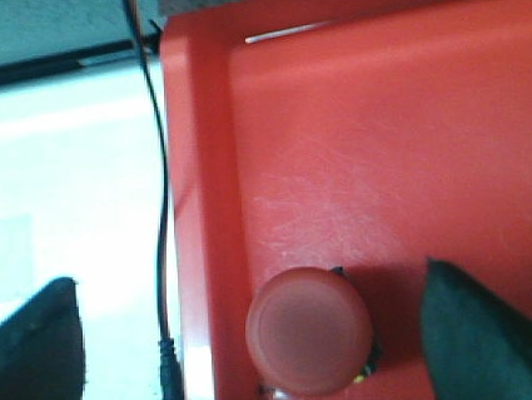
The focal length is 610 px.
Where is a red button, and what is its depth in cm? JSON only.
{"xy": [307, 329], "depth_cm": 18.7}
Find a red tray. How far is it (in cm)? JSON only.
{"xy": [450, 126], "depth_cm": 26.4}
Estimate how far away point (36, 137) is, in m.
0.315
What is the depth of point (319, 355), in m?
0.184
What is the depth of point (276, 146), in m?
0.280
